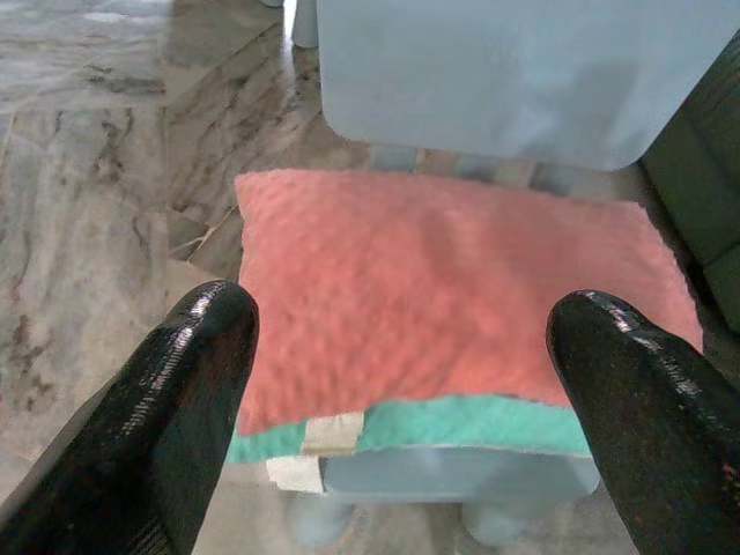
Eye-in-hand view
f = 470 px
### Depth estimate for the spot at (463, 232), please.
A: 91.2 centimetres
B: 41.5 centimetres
B

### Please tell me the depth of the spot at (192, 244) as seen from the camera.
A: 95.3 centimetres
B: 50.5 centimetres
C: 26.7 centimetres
A

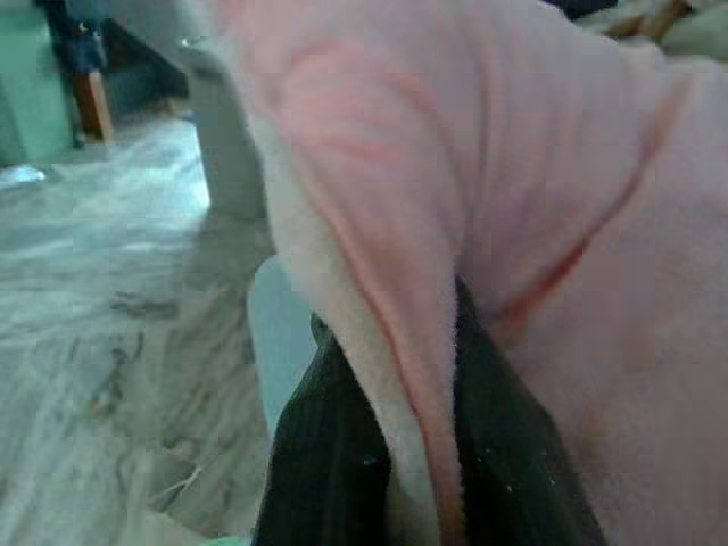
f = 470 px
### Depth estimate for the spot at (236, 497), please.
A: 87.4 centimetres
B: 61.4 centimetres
A

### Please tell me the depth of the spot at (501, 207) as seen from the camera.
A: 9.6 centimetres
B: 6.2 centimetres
A

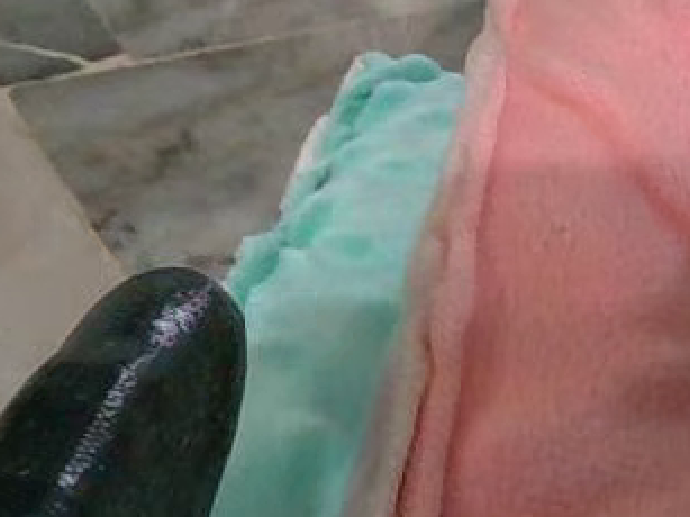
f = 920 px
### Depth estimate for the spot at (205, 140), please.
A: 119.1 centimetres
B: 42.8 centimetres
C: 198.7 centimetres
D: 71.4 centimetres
D

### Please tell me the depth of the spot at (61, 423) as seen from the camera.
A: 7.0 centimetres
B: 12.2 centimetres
A

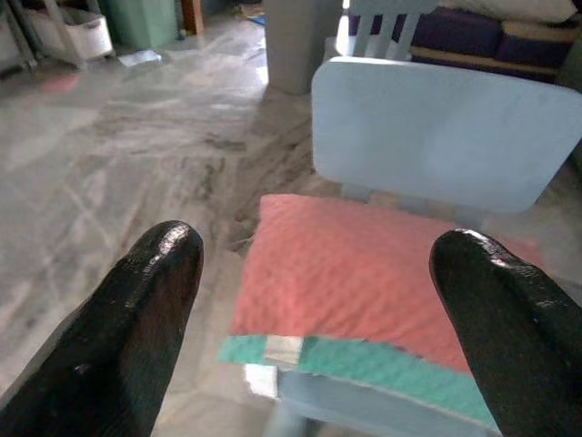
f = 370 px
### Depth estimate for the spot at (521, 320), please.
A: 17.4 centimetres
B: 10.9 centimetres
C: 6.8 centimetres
C

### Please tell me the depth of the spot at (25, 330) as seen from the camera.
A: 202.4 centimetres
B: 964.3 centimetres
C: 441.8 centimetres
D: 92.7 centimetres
D

